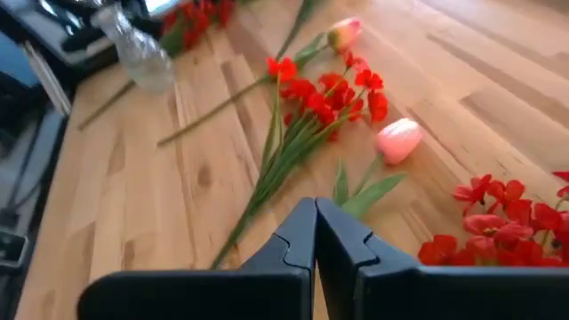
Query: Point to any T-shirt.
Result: No T-shirt in view
